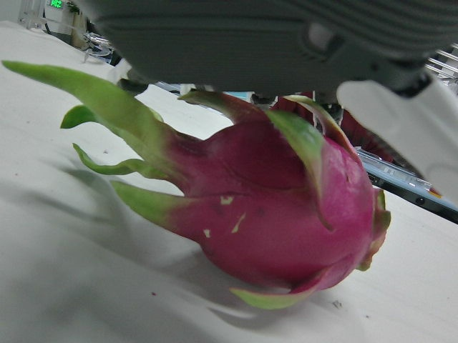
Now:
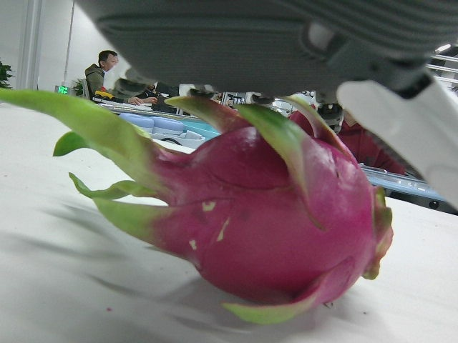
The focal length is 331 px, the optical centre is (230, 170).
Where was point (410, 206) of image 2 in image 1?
[400, 201]
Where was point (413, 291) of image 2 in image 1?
[404, 296]
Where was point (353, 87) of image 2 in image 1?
on the gripper
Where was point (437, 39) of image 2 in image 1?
on the gripper
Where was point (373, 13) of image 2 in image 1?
on the gripper
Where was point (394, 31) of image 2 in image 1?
on the gripper
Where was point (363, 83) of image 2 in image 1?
on the gripper
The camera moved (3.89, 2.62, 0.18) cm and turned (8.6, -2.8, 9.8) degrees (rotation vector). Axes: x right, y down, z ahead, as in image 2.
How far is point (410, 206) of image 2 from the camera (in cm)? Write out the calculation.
Same point in image 1: (400, 201)
Lens distortion: small
Without the rotation = (400, 201) rotated by (-8.6, 2.8, -9.8) degrees = (432, 221)
Shift in x = 432 - 410 = 22 px
Pixels from centre = 432 - 230 = 202 px
Depth = (focal length * move right - pixels from centre * move ahead) / shift = (331 * 3.89 - 202 * 0.18) / 22 = (1287.59 - 36.36) / 22 = 1251.23 / 22 = 56.9 cm
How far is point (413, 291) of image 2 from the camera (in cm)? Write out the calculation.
Same point in image 1: (404, 296)
Lens distortion: small
Without the rotation = (404, 296) rotated by (-8.6, 2.8, -9.8) degrees = (463, 324)
Shift in x = 463 - 413 = 50 px
Pixels from centre = 463 - 230 = 233 px
Depth = (focal length * move right - pixels from centre * move ahead) / shift = (331 * 3.89 - 233 * 0.18) / 50 = (1287.59 - 41.94) / 50 = 1245.65 / 50 = 24.9 cm
